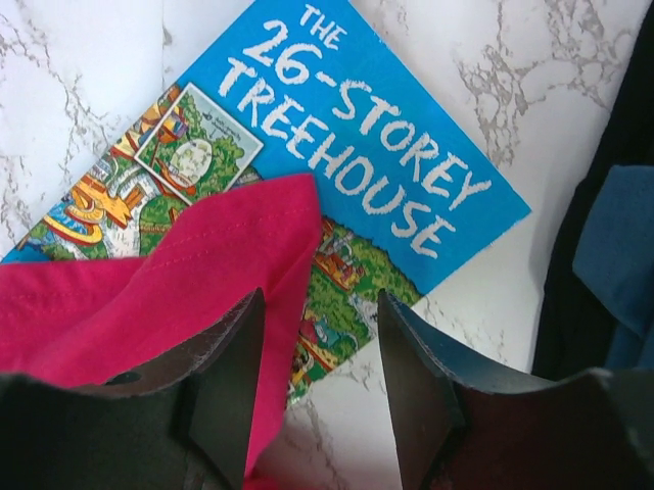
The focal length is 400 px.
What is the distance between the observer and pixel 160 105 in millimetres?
158

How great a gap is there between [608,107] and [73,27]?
9.39 inches

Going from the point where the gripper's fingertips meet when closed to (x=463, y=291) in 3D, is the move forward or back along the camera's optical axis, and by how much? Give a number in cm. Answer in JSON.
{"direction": "forward", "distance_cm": 3.6}

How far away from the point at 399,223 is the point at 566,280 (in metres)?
0.078

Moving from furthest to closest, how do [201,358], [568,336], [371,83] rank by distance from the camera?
1. [568,336]
2. [371,83]
3. [201,358]

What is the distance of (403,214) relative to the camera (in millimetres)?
155

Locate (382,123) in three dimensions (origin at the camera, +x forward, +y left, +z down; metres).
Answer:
(0.152, -0.022, -0.047)

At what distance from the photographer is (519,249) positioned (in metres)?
0.181

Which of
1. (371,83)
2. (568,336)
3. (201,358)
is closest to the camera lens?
(201,358)

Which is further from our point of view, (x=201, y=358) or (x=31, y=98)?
(x=31, y=98)

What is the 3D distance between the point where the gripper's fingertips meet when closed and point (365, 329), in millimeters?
25

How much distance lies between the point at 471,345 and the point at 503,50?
133 mm

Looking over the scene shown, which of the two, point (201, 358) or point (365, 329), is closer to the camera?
point (201, 358)

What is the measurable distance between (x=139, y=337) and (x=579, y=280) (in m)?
0.179

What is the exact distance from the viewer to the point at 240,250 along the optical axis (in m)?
0.153

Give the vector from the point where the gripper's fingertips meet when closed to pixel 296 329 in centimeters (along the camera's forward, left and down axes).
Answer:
(1.2, 0.9, 1.3)

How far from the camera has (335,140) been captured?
6.09 inches

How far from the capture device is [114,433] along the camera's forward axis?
0.161 feet

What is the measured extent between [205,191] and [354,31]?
3.31 inches

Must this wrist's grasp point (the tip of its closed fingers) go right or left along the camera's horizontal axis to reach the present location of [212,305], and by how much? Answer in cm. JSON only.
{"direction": "left", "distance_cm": 4.2}

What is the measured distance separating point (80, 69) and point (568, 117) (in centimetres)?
21.9

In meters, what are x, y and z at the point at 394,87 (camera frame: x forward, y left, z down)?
(0.150, -0.026, -0.060)

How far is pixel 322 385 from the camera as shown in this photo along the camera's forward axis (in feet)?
0.641

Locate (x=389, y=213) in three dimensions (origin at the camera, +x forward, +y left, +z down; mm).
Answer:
(156, -25, -13)

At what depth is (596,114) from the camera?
171mm

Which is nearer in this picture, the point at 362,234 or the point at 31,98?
the point at 362,234

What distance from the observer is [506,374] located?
2.99 inches
